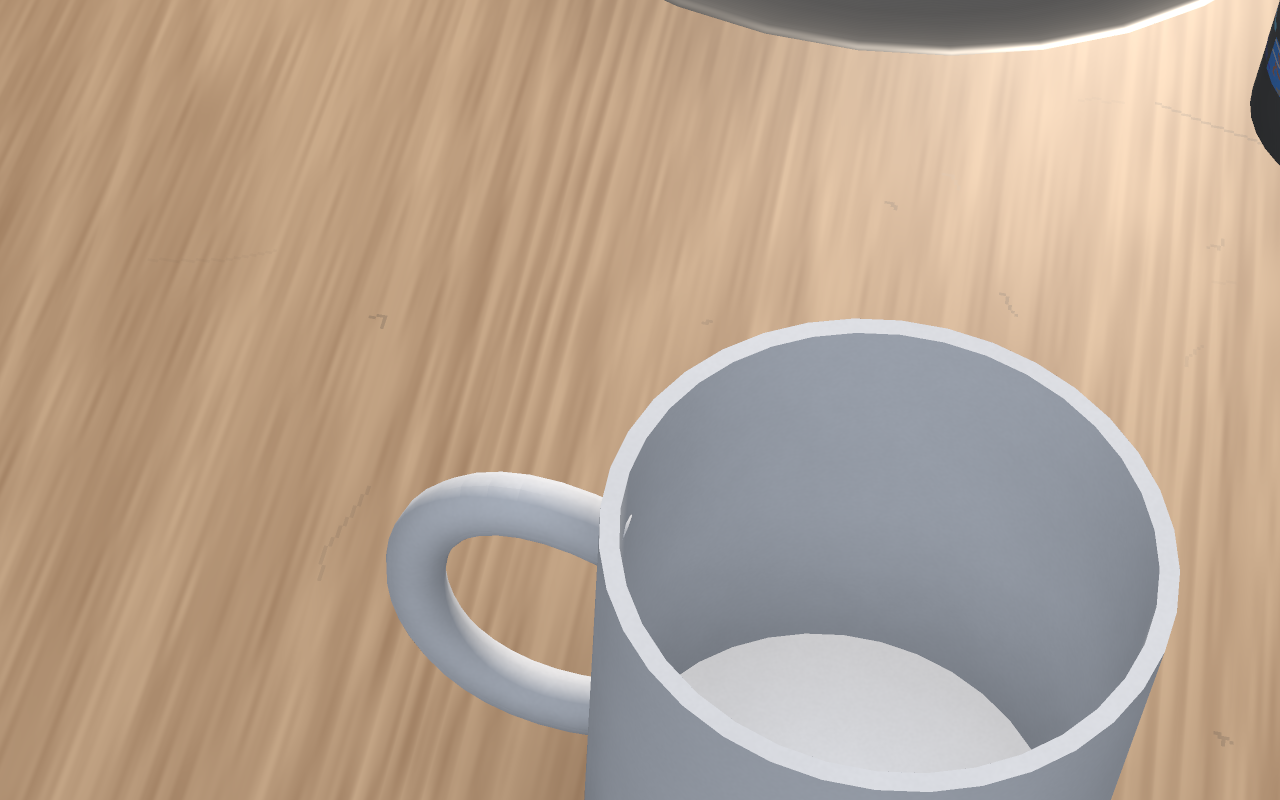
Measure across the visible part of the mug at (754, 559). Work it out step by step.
Physical size ≈ 12.5 cm
Opposite edges: (386, 559), (1177, 559)
Size in pixels = 1177 − 386 = 791 px
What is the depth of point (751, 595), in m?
0.460
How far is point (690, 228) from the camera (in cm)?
54.2
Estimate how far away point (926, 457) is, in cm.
43.0
